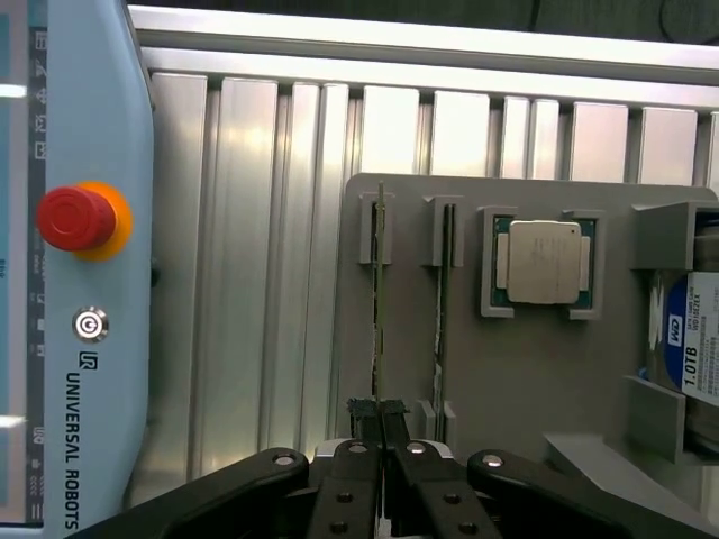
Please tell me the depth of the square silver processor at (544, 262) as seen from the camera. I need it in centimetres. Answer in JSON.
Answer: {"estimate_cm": 23.0}
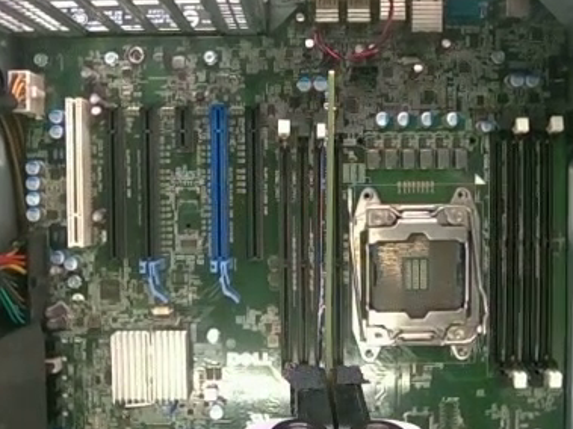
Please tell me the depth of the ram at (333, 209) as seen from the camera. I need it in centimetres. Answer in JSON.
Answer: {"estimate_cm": 34.7}
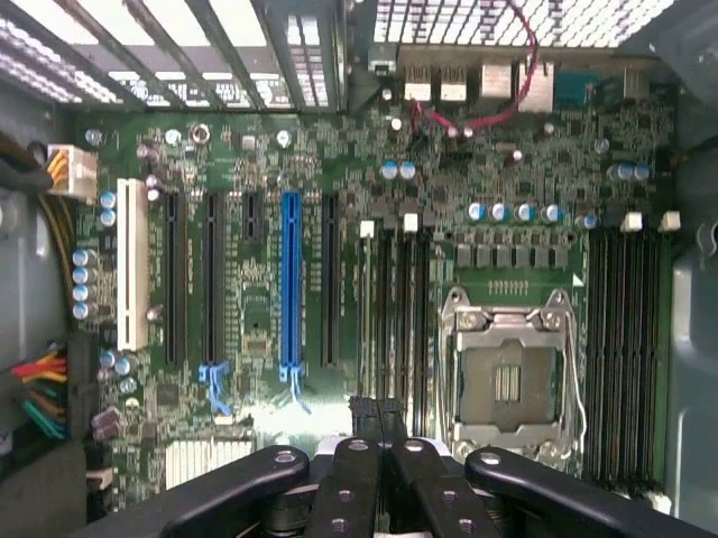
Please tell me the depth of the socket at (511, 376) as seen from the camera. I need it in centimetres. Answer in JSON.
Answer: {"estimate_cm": 23.4}
